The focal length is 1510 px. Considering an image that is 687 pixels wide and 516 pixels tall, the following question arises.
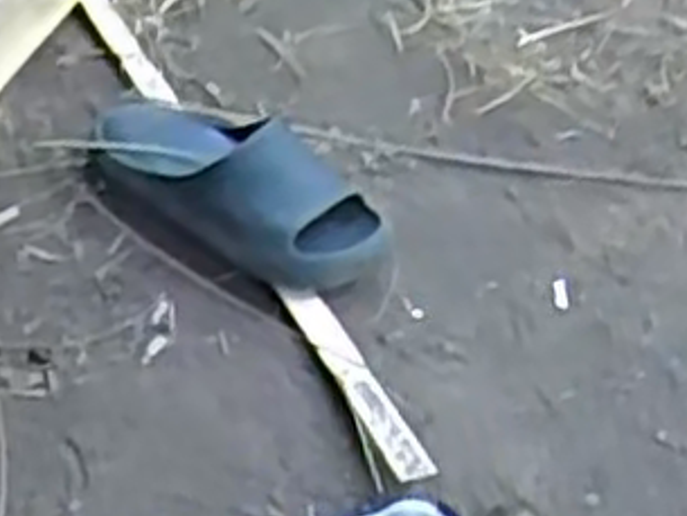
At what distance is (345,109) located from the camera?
1474 mm

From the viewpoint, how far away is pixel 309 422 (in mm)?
1210

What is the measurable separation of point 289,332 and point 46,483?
23.8 cm

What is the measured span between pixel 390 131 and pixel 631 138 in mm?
229

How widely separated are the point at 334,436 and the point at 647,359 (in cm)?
28.0

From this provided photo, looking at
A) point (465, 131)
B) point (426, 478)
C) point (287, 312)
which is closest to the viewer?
point (426, 478)

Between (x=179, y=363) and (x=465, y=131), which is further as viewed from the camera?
(x=465, y=131)

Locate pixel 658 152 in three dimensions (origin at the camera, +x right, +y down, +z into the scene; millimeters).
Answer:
(297, -101, 1453)

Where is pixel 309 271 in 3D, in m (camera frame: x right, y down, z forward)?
(-0.029, 0.011, 1.287)

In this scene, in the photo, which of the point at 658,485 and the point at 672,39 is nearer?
the point at 658,485

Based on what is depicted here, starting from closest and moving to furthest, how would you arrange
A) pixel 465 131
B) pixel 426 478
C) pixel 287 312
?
pixel 426 478
pixel 287 312
pixel 465 131

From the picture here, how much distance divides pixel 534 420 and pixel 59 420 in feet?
1.27

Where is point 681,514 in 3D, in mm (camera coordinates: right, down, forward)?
(262, 200, 1212)

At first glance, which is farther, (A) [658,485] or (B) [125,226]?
(B) [125,226]

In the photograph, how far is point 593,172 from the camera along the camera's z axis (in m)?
1.43

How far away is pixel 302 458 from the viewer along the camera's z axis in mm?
1193

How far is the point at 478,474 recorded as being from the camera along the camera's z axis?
1.21 m

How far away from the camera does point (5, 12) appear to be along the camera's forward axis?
687mm

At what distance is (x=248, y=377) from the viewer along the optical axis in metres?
1.25

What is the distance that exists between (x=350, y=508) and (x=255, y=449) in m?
0.09

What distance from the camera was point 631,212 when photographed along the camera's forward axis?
4.595 ft

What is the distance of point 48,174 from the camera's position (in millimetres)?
1385

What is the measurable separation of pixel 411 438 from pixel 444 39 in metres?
0.50
